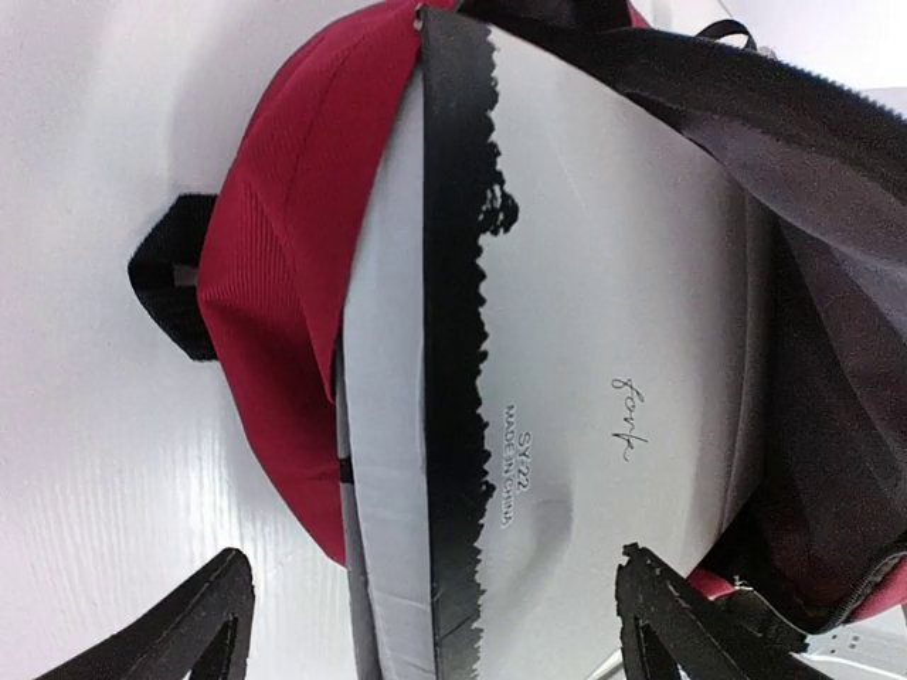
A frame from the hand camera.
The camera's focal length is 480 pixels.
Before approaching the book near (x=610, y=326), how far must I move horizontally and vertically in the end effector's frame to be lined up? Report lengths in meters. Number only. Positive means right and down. (0.040, -0.041)
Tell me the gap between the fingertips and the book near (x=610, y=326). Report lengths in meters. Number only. 0.068
